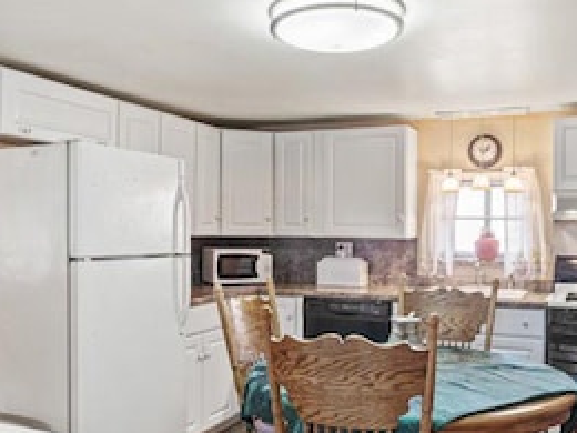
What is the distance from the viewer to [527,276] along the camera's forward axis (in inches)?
181

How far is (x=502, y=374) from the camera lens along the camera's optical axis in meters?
2.55

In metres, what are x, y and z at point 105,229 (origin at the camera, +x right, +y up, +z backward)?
(-0.88, -0.06, -3.20)

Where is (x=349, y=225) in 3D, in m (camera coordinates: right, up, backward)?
(0.47, -0.07, -4.91)

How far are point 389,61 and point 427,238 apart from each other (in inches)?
75.5

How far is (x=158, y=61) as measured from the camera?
337 cm

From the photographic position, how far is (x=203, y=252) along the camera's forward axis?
16.8ft

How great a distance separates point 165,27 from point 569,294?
3.06 m

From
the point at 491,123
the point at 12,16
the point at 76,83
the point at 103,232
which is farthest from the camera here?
the point at 491,123

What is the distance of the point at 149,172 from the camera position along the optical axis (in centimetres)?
352

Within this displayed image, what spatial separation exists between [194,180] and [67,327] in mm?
1925

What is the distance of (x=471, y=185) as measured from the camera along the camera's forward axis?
15.7 ft

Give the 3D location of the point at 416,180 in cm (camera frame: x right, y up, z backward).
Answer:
(100, 27, -499)

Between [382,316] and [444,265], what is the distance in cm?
78

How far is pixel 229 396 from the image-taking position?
4.40 meters

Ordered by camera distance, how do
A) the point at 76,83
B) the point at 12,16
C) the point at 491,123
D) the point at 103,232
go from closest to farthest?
the point at 12,16
the point at 103,232
the point at 76,83
the point at 491,123

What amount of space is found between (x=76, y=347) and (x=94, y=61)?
1442 mm

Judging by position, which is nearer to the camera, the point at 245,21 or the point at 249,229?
the point at 245,21

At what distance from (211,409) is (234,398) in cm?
27

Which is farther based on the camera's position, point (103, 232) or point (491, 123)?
point (491, 123)

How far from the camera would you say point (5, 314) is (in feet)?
10.5

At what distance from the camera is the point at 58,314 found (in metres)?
3.05

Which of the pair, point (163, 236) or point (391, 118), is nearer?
point (163, 236)
